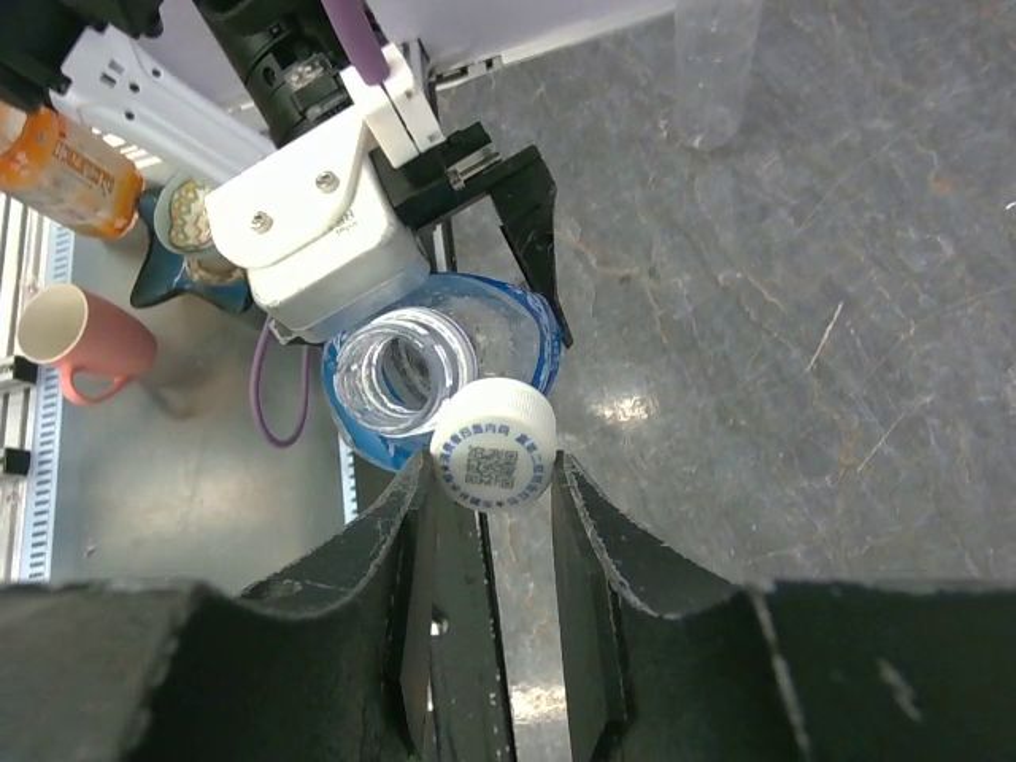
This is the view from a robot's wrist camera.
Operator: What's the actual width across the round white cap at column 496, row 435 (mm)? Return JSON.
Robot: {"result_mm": 28}
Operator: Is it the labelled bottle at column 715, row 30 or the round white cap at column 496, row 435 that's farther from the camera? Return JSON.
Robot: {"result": "labelled bottle"}
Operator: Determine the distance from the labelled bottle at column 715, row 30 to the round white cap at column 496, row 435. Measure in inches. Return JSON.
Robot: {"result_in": 18.3}
